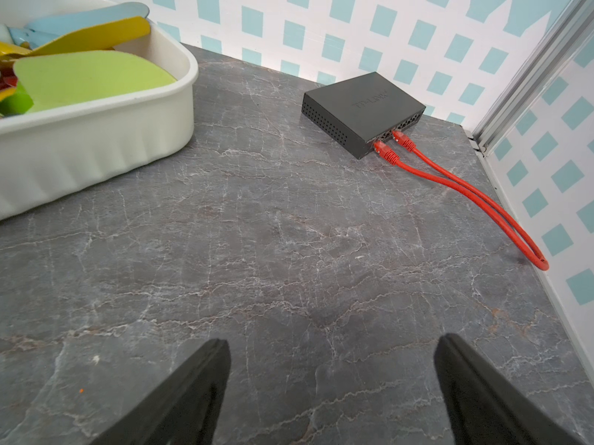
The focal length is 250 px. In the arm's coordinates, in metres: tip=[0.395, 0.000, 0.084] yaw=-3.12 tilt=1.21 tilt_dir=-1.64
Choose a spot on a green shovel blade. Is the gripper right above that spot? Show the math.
Green shovel blade: at (93, 77)
Going straight down, the gripper lands at: (302, 392)
Gap right in the picture ~ -0.179 m
Gap up in the picture ~ 0.163 m
Picture right, in the arm's axes = (cos(yaw), sin(yaw)) = (cos(-3.12), sin(-3.12)) = (-1.000, -0.022)
Picture up, in the arm's axes = (-sin(yaw), cos(yaw)) = (0.022, -1.000)
Move = gap right * picture right + gap up * picture up = -0.179 * (-1.000, -0.022) + 0.163 * (0.022, -1.000) = (0.183, -0.159) m
New position = tip + move = (0.395, 0.000) + (0.183, -0.159) = (0.578, -0.159) m
Distance to move = sqrt(0.183**2 + (-0.159)**2) = 0.242 m
Lined up (within 0.02 m)? 0.242 >= 0.02, so no
